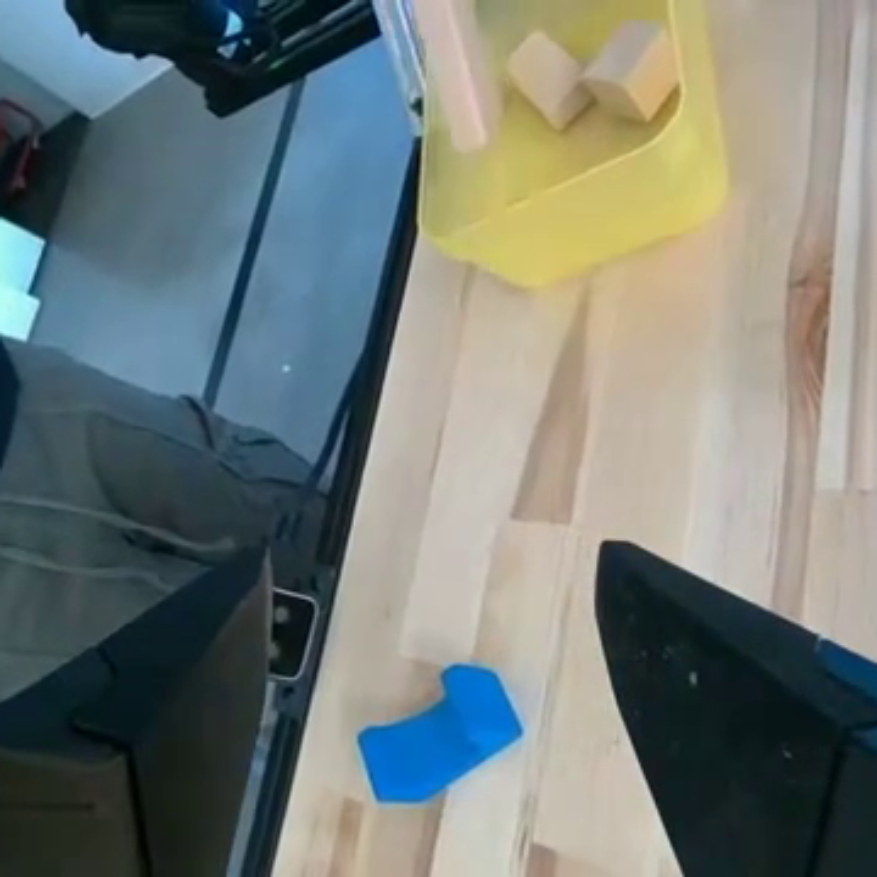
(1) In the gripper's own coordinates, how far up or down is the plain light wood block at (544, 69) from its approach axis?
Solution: up by 3.6 in
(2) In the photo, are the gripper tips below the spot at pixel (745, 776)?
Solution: nope
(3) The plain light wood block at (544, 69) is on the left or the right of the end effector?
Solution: right
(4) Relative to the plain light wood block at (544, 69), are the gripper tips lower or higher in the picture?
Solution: lower
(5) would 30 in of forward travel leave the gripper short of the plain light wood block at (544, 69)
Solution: nope
